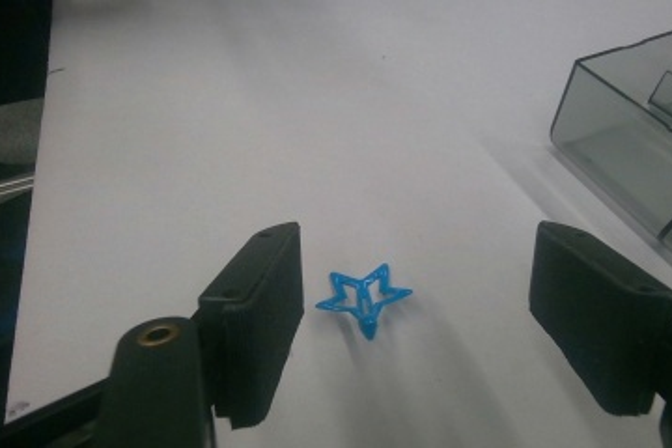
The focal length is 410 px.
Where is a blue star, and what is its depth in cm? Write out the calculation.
Pixel: (364, 312)
Opposite edges: (331, 273), (383, 305)
Size in the image = √((383 - 331)² + (305 - 273)²) = 61 px
Real size ≈ 2.2 cm
Distance from the camera = focal length · real size / size in the image = 410 · 2.2 / 61 = 14.8 cm
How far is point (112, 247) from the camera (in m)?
0.156
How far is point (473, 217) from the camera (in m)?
0.164
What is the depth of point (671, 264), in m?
0.148
